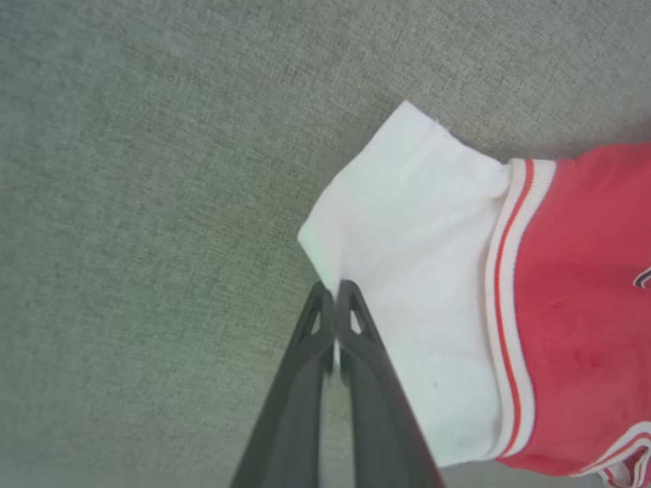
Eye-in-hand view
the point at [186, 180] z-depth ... 10.4 centimetres
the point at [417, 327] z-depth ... 12.5 centimetres
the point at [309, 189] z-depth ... 11.2 centimetres
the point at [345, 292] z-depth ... 9.8 centimetres
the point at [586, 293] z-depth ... 13.9 centimetres
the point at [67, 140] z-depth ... 9.5 centimetres
